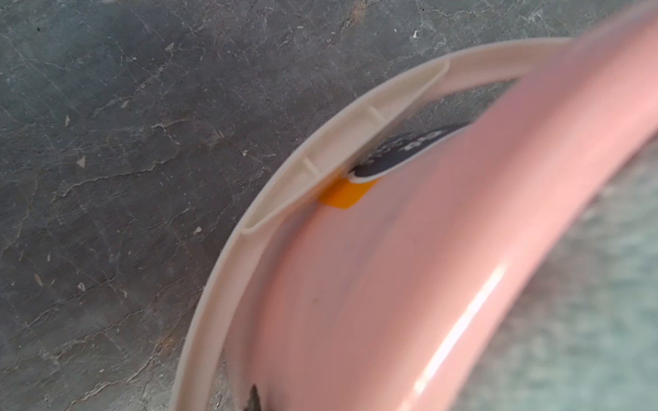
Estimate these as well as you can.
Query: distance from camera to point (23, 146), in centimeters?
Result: About 19.9 cm.
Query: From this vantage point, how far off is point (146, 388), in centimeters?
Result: Maybe 20.6 cm.
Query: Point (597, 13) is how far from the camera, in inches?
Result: Close to 18.5 in.
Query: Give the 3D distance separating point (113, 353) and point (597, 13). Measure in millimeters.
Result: Close to 570 mm.
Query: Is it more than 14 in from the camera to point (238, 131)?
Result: No.
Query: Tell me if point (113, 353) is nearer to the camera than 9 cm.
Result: No.
